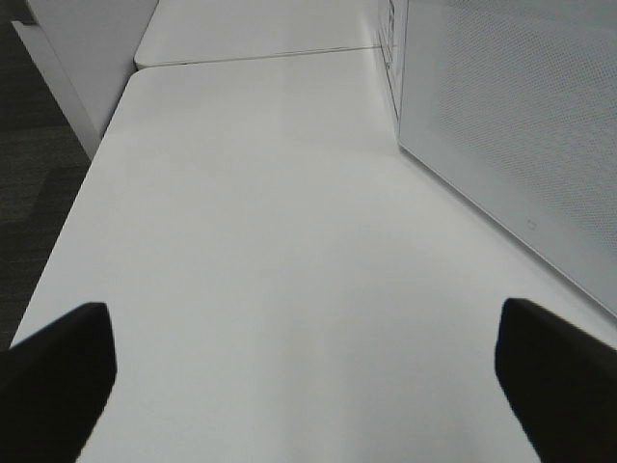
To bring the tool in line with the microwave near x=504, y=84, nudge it right.
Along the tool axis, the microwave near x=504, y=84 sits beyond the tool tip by 27 cm.
